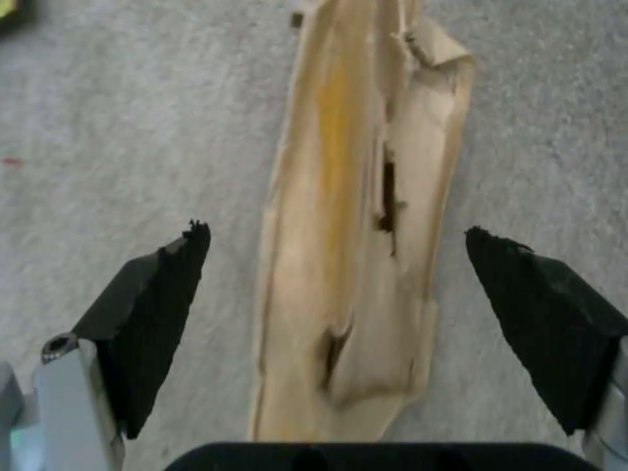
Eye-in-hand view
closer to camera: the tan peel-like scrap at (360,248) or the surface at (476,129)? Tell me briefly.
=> Closer: the tan peel-like scrap at (360,248)
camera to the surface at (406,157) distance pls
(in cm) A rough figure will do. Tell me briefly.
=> About 15 centimeters.
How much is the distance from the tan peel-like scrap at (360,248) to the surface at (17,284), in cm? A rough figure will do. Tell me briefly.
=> Somewhere around 22 centimeters.
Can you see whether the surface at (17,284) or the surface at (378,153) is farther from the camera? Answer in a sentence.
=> It's the surface at (17,284).
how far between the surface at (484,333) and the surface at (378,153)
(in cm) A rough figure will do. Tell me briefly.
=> Close to 9 centimeters.
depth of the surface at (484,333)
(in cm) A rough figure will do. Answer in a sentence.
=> It's roughly 16 centimeters from the lens.
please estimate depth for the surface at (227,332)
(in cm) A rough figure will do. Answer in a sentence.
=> It's roughly 18 centimeters from the lens.
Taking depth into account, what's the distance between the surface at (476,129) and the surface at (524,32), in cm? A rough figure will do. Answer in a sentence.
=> I'd say 5 centimeters.
